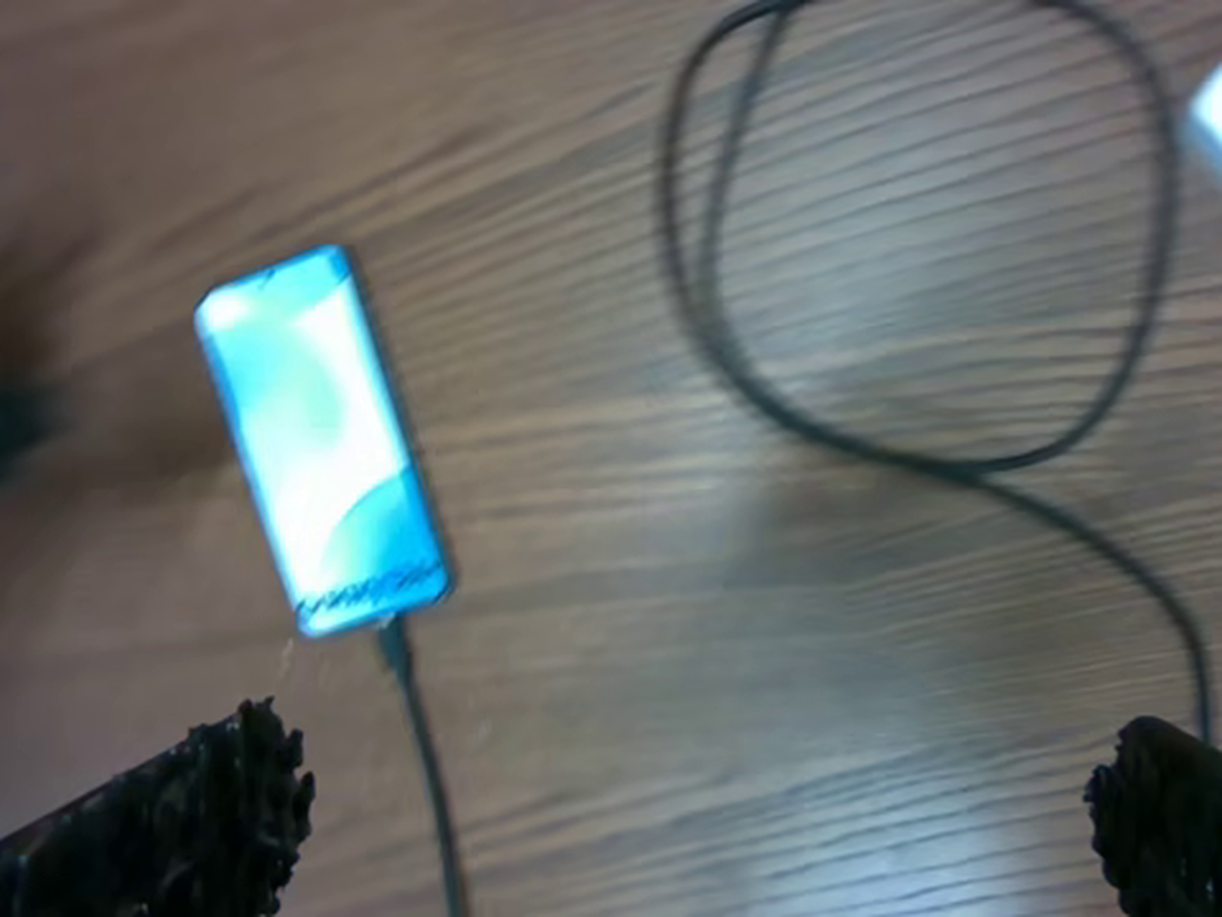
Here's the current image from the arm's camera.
<question>If the image were flipped vertically, which would be further left, the phone or the charger?</question>
<answer>the phone</answer>
<question>If someone blew on the phone from the side facing away from the middle of the photo, which way would it drift in the image, right or left?</question>
<answer>right</answer>
